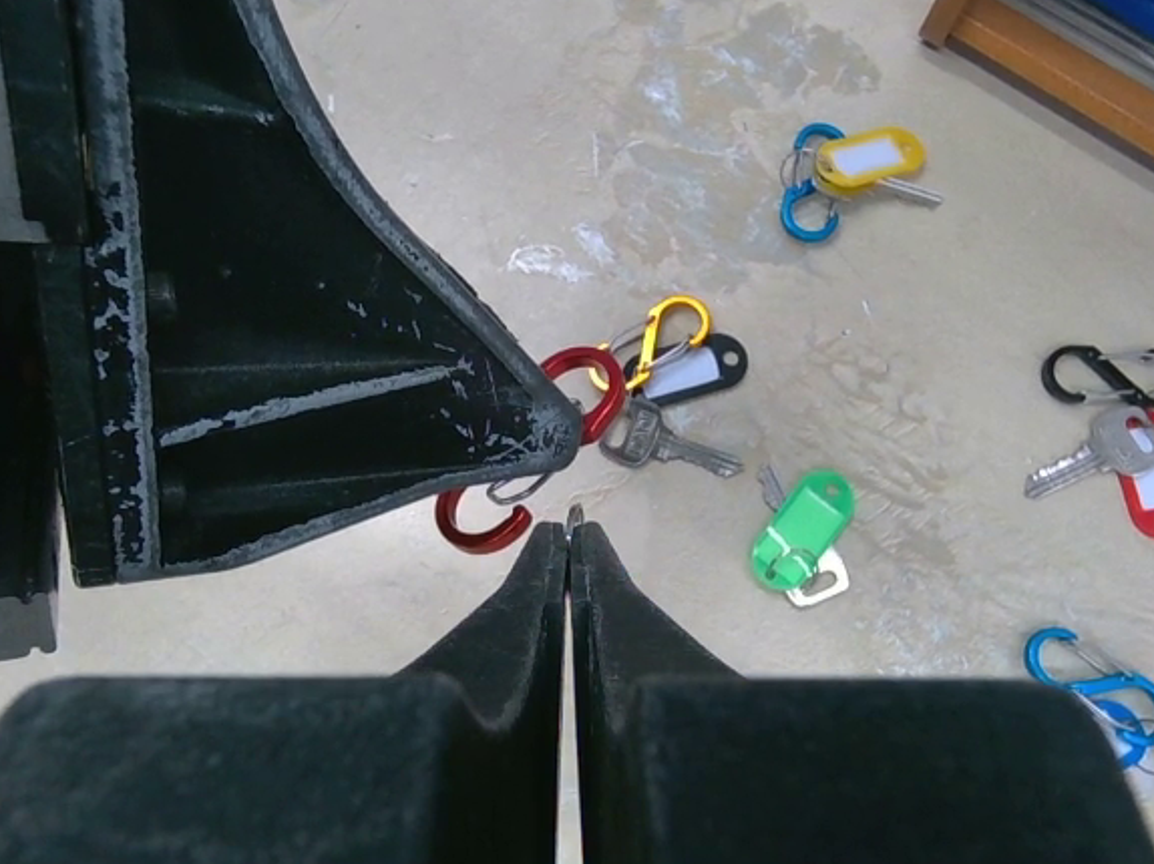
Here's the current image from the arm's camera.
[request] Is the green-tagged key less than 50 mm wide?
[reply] Yes.
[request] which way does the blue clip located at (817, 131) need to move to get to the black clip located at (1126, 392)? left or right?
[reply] Right.
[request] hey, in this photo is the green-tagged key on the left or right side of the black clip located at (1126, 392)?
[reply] Left.
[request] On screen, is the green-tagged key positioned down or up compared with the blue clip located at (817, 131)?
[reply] Down.
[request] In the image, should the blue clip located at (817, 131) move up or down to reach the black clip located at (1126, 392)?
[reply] Down.
